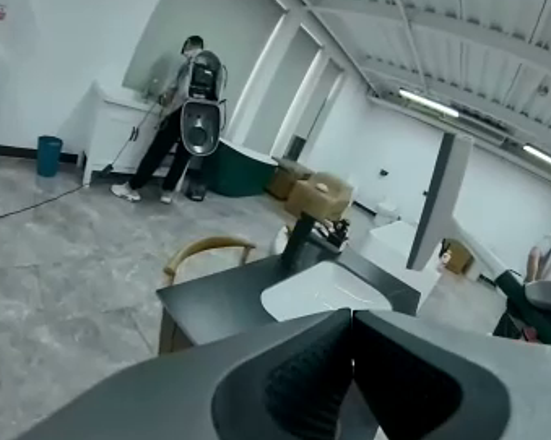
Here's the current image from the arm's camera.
Question: What's the distance to the counter at (205, 302) from the camera position?
Answer: Relative to the camera, the counter at (205, 302) sits at a depth of 0.51 m.

Question: Work out how far pixel (376, 195) is from the camera's viewpoint.
Answer: Along the camera's viewing axis, pixel (376, 195) is 4.53 m out.

Question: Which object, pixel (290, 85) or pixel (379, 148), has more distance to the camera?
Answer: Between pixel (290, 85) and pixel (379, 148), the greater distance from the camera belongs to pixel (379, 148).

